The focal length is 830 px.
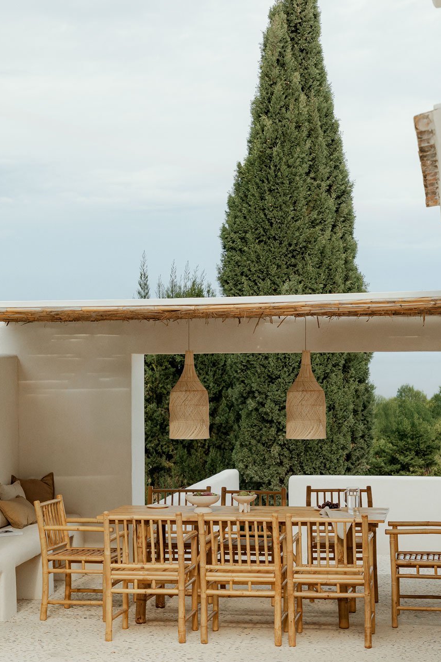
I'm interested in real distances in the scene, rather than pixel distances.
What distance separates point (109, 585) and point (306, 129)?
33.6 feet

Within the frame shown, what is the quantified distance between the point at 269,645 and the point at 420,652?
1.05 meters

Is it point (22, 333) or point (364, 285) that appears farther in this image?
point (364, 285)

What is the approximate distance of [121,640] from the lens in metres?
5.98

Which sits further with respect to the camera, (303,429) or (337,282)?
(337,282)

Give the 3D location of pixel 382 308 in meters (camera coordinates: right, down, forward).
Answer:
(1.27, -0.17, 6.49)

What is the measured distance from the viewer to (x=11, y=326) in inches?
348

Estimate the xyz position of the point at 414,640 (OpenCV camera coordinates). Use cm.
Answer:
(141, 226, 599)

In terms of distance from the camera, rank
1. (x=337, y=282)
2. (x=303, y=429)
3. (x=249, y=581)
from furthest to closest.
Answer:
(x=337, y=282)
(x=303, y=429)
(x=249, y=581)

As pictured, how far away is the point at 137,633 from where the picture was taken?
20.3 ft

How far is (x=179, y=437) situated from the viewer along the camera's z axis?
7534mm

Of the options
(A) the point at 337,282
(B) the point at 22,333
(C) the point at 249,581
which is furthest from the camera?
(A) the point at 337,282

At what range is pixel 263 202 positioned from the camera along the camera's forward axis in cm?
1430

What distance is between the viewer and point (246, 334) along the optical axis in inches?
330

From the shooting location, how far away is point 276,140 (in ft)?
47.5

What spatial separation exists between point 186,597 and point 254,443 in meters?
5.78

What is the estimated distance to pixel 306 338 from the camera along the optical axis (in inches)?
323

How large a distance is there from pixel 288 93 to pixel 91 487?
865 centimetres

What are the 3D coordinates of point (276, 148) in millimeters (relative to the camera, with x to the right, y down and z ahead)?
(962, -3145, 14360)

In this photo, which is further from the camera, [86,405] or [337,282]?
[337,282]

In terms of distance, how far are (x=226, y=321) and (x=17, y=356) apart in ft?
7.58

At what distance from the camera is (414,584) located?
26.2 feet

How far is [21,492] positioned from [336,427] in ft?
21.3
